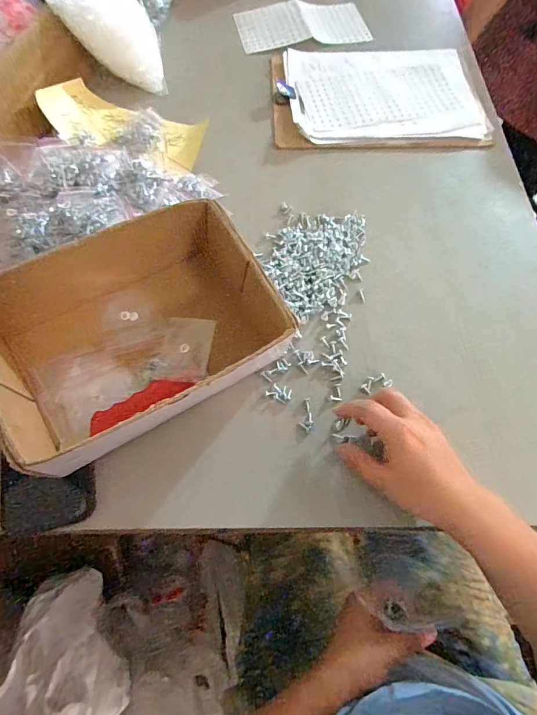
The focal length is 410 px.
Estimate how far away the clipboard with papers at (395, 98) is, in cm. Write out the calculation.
Endpoints: (272, 104), (481, 104)
Actual span ~ 32.5 cm
Span in pixels = 481 - 272 = 209 px
Depth = focal length * actual span / span in pixels = 410 * 32.5 / 209 = 63.8 cm
